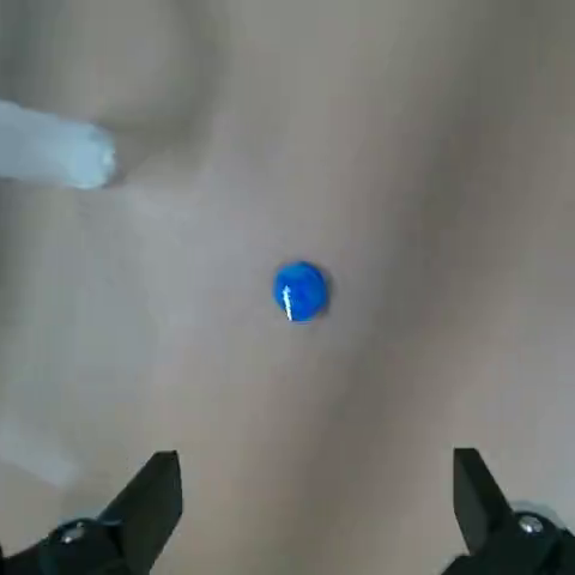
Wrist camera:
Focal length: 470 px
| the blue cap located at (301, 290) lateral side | Left |
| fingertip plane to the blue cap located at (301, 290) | 36 cm |
